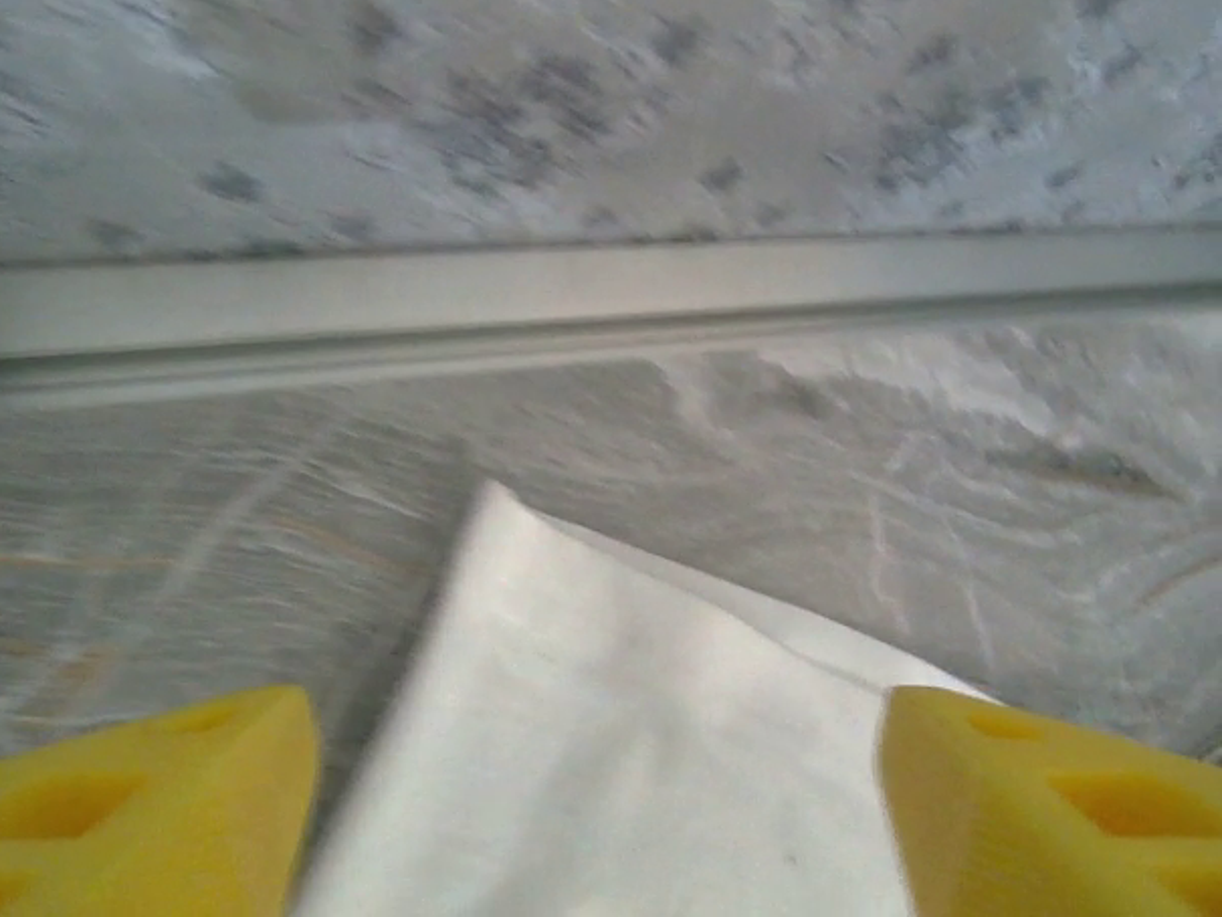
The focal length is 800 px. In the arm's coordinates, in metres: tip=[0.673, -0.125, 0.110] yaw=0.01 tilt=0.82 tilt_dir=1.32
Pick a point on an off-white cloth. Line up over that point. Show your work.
Off-white cloth: pixel (623, 734)
Going straight down, the gripper lands at: (496, 724)
Offset right in the image ≈ 0.027 m
Offset up in the image ≈ -0.002 m
Image right, in the arm's axes = (cos(yaw), sin(yaw)) = (cos(0.01), sin(0.01)) = (1.000, 0.010)
Image up, in the arm's axes = (-sin(yaw), cos(yaw)) = (-0.010, 1.000)
Move = offset right × image right + offset up × image up = 0.027 × (1.000, 0.010) + (-0.002) × (-0.010, 1.000) = (0.027, -0.002) m
Goal = tip + move = (0.673, -0.125) + (0.027, -0.002) = (0.700, -0.127) m
Length of the move = √(0.027² + (-0.002)²) = 0.027 m
Lined up before the move (within 0.02 m)? 0.027 ≥ 0.02, so no
